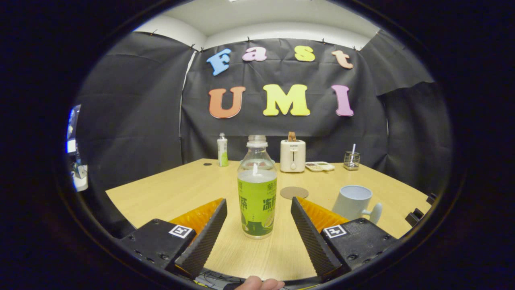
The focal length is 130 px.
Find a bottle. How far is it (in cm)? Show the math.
Location: (256, 169)
Endpoints: (238, 187), (276, 187)
Size in the image = 276 − 238 = 38 px
True size ≈ 4.9 cm
Depth = focal length × true size ÷ size in the image = 130 × 4.9 ÷ 38 = 16.8 cm
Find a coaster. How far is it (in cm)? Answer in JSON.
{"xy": [290, 191], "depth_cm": 37.7}
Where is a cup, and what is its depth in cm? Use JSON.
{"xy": [346, 206], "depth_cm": 16.6}
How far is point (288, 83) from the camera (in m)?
0.848
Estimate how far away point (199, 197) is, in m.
0.316
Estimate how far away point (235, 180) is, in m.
0.487
